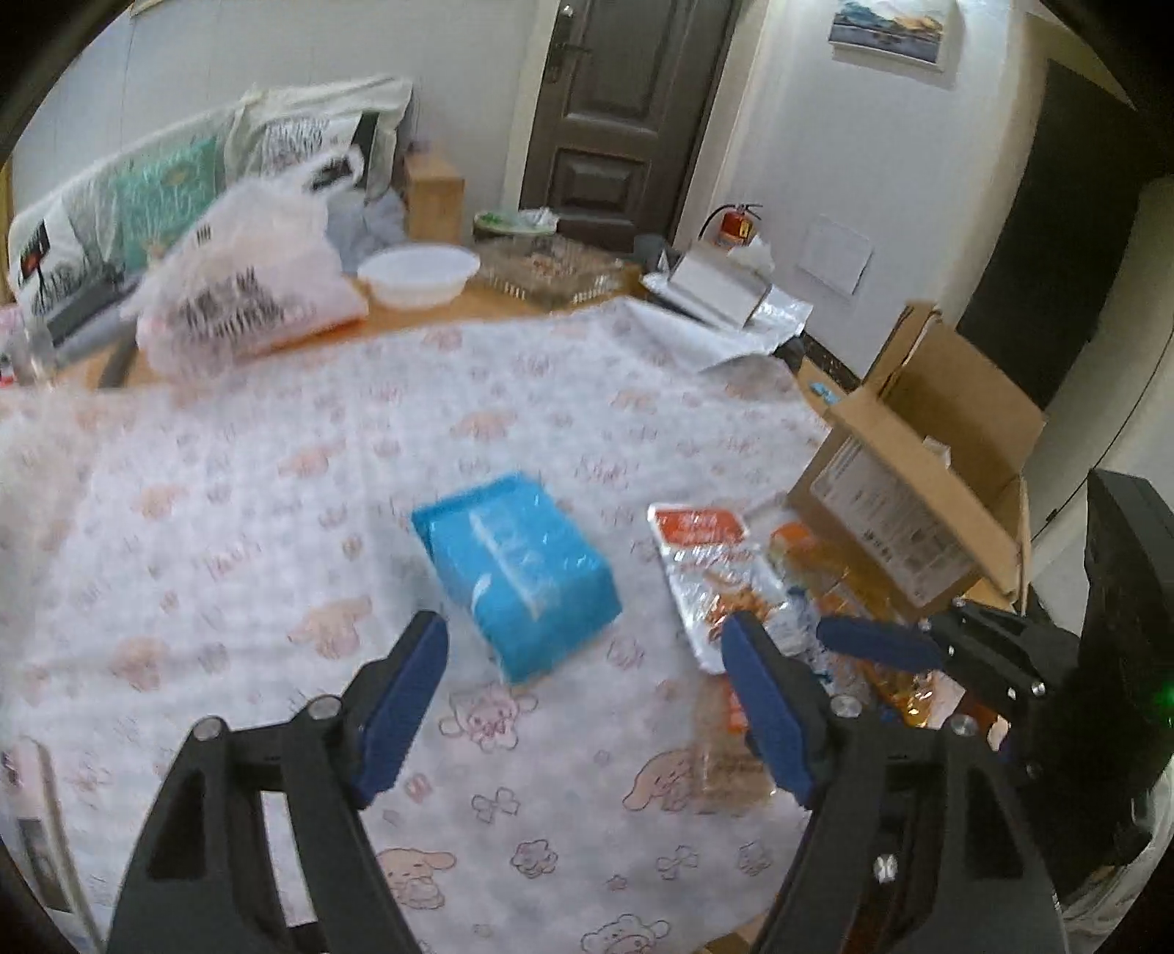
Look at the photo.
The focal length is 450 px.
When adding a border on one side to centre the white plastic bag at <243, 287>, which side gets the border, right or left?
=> left
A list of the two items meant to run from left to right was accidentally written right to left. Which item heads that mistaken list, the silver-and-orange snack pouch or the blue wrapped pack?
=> the silver-and-orange snack pouch
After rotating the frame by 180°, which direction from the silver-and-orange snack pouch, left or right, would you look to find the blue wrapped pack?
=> right
